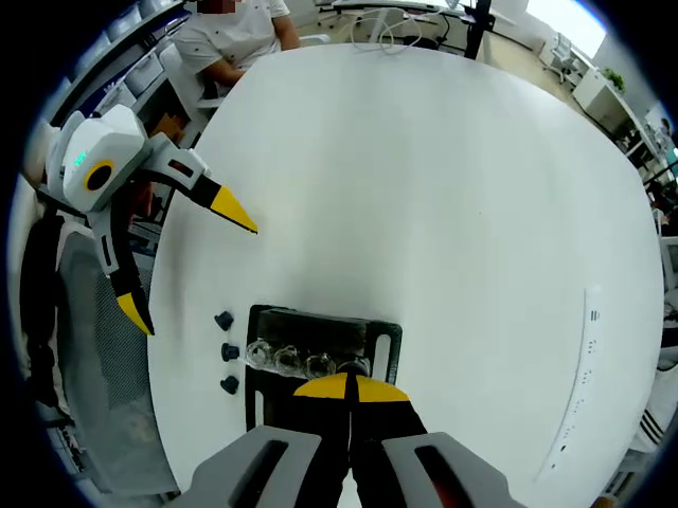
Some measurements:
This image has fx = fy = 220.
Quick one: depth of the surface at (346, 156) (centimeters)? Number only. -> 21.5
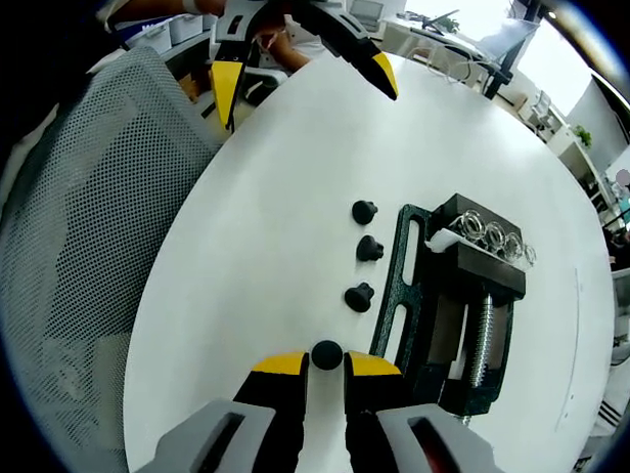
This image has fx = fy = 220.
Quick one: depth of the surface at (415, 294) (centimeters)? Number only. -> 13.5
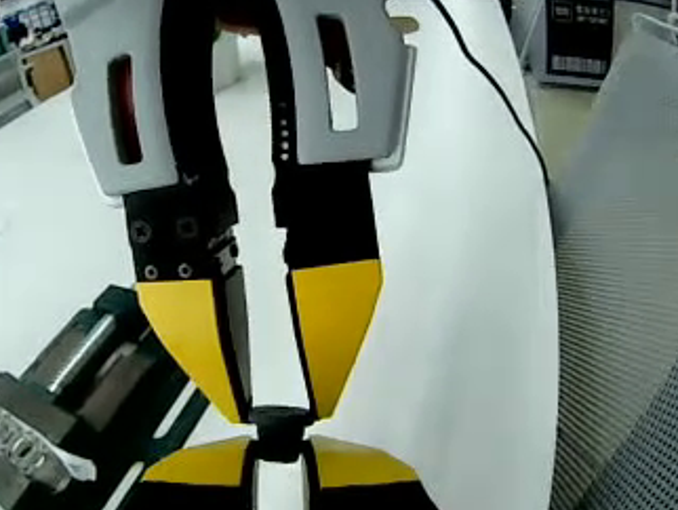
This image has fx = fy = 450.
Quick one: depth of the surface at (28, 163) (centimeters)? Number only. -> 60.8
